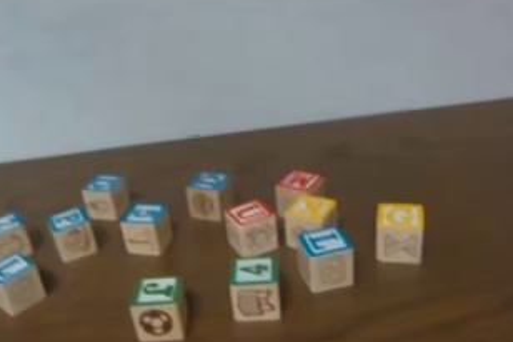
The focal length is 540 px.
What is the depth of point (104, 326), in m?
0.369
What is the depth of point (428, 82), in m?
0.589
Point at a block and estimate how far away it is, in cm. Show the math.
Position in the image: (250, 217)
Edges: (226, 230), (274, 225)
Apparent size = sqrt((274 - 226)^2 + (230 - 225)^2) = 48 px
Physical size: about 3.6 cm
Distance = focal length * physical size / apparent size = 540 * 3.6 / 48 = 40.5 cm
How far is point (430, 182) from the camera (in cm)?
46.5
